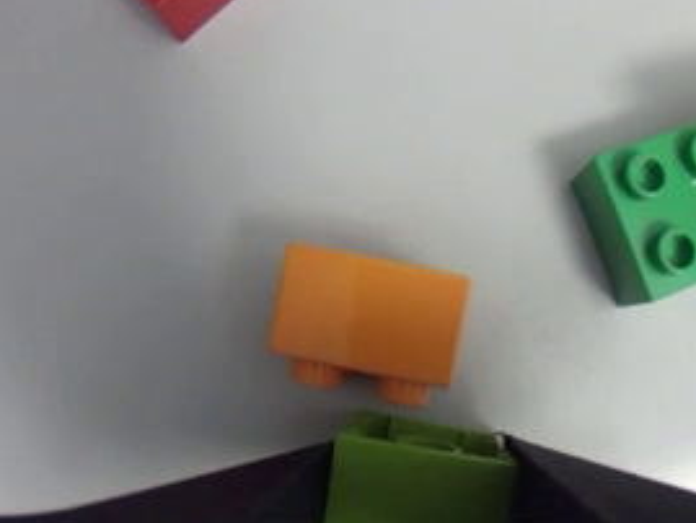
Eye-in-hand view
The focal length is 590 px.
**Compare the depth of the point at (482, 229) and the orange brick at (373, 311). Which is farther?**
the point at (482, 229)

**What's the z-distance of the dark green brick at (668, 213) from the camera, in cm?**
10.5 cm

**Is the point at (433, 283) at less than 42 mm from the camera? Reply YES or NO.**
NO

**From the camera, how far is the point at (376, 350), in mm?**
96 mm

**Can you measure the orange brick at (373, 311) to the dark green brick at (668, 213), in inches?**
2.5 in

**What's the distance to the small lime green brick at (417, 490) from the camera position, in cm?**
9.5 cm

